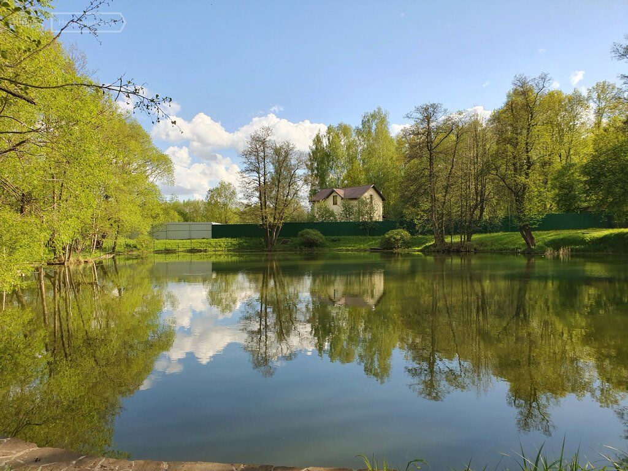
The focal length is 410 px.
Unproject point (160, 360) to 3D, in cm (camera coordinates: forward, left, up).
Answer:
(655, 244, -199)

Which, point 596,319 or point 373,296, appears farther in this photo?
point 373,296

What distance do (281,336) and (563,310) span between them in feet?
20.8

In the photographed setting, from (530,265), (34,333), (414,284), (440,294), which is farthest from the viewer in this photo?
(530,265)

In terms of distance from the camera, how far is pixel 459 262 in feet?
75.3

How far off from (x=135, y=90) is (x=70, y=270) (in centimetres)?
2007

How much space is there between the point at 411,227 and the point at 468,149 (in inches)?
461

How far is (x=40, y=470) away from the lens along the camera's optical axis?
125 inches

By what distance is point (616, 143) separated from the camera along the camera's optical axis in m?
21.1

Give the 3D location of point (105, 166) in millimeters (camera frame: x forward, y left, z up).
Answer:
(14398, 7301, 2412)

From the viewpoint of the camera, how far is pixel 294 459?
355 centimetres

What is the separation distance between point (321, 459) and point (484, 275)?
1405cm

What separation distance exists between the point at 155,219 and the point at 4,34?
29162 millimetres

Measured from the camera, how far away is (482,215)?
33.7 m

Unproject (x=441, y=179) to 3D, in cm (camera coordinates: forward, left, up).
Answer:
(3186, -989, 429)

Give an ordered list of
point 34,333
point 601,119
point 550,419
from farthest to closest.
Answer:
point 601,119 > point 34,333 > point 550,419

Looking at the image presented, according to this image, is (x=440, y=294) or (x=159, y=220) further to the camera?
(x=159, y=220)

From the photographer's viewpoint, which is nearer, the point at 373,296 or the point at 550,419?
the point at 550,419

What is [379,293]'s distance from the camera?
12477 millimetres

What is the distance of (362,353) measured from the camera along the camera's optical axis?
6.66 meters

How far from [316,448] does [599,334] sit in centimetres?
615

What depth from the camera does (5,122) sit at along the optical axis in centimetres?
937

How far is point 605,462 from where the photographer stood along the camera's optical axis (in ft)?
11.2
